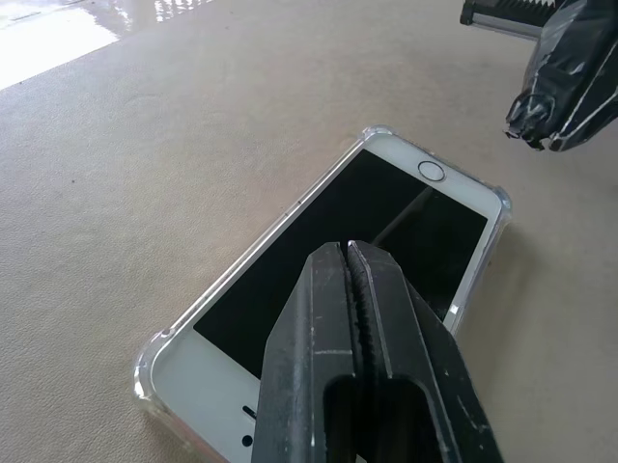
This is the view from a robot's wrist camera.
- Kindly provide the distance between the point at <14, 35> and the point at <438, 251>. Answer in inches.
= 8.3
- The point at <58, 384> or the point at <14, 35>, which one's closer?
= point at <58, 384>
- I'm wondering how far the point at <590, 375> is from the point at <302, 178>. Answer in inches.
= 4.8
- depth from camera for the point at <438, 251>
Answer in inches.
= 5.1
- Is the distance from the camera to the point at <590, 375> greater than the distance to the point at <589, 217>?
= No.
